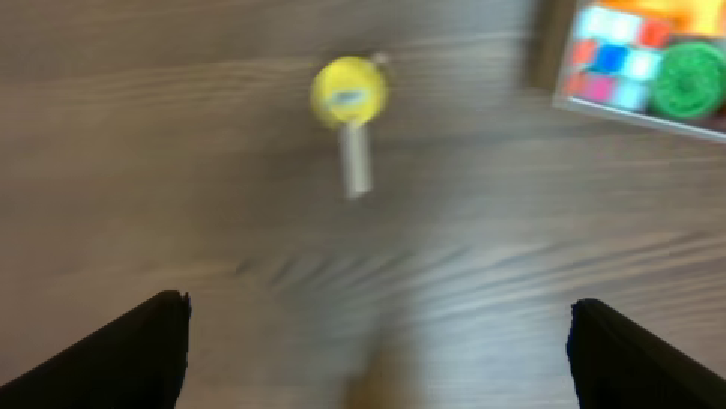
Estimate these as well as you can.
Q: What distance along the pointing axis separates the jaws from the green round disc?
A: Around 235 mm forward.
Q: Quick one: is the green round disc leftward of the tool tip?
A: No
